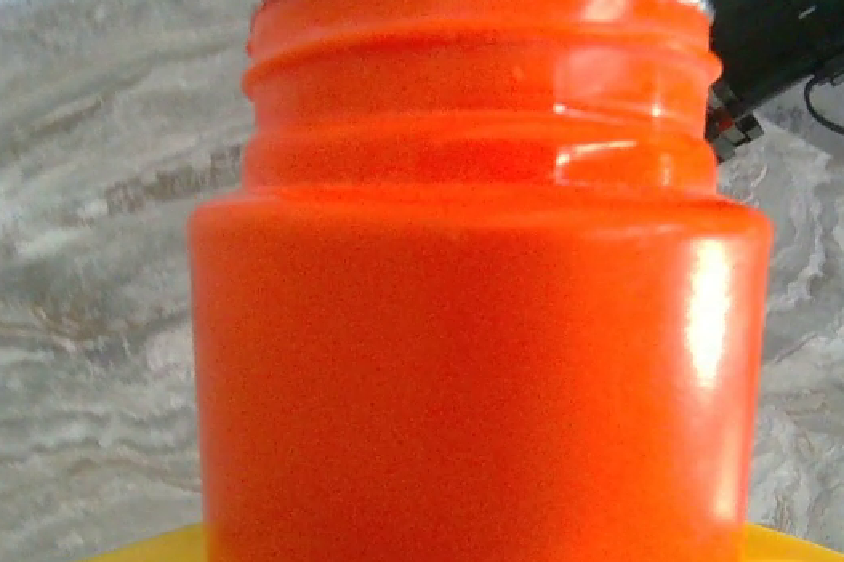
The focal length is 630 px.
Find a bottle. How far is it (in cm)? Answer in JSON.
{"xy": [478, 397], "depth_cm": 4.5}
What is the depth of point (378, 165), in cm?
4.9
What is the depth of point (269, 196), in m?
0.050
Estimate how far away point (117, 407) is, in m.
0.310
